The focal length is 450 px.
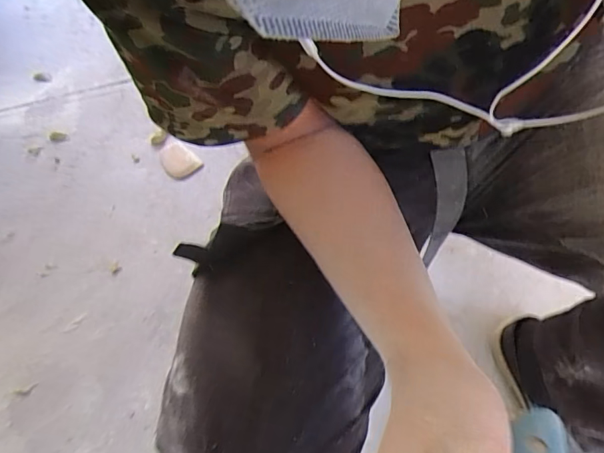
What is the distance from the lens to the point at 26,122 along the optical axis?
3.466ft

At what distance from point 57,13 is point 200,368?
141.0 cm

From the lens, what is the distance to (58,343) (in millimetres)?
716

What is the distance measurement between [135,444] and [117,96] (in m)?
0.821

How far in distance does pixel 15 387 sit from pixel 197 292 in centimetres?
46.5

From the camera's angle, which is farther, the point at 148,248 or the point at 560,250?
the point at 148,248

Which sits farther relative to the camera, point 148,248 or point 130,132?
point 130,132

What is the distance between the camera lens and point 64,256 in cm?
87.0

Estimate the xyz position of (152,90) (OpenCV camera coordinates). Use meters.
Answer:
(-0.112, -0.102, 0.338)

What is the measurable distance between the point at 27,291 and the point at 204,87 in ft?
2.124

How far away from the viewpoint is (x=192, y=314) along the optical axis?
1.320 feet

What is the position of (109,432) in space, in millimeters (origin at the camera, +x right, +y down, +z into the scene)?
(-270, 289, 634)

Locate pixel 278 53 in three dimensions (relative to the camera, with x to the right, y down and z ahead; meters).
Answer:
(-0.016, -0.113, 0.297)

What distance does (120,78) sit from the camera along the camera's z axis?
1.185 metres

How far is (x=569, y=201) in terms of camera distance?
35.1 centimetres

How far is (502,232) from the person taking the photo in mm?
409

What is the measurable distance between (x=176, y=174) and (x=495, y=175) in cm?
66.4

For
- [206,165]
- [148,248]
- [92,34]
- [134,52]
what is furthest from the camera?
[92,34]

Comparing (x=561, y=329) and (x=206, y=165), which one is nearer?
(x=561, y=329)

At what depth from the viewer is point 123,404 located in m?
0.657

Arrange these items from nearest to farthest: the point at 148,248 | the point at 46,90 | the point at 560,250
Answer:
the point at 560,250
the point at 148,248
the point at 46,90

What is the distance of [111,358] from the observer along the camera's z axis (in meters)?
0.701

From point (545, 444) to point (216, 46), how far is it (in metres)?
0.284
